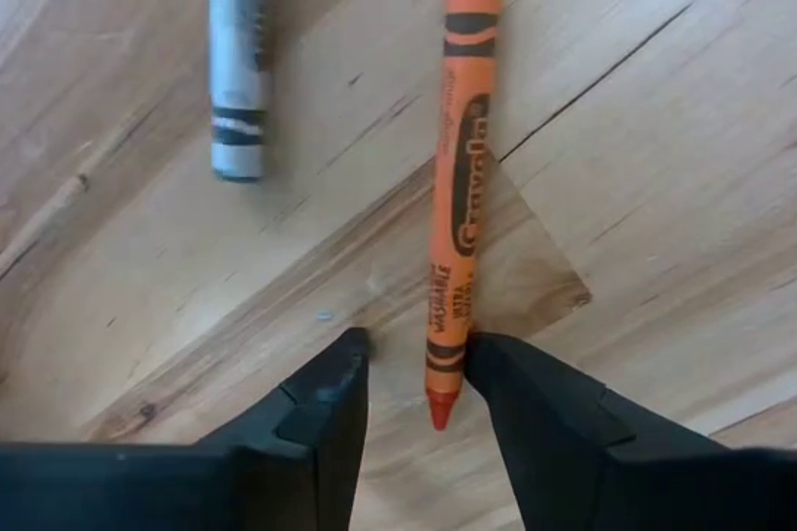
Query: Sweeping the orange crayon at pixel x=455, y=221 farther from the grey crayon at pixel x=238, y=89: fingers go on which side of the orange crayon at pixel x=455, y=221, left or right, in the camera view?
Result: left
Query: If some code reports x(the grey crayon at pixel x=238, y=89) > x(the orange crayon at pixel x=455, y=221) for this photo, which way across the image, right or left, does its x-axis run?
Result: left
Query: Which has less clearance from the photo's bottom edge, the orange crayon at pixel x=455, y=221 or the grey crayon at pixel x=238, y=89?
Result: the orange crayon
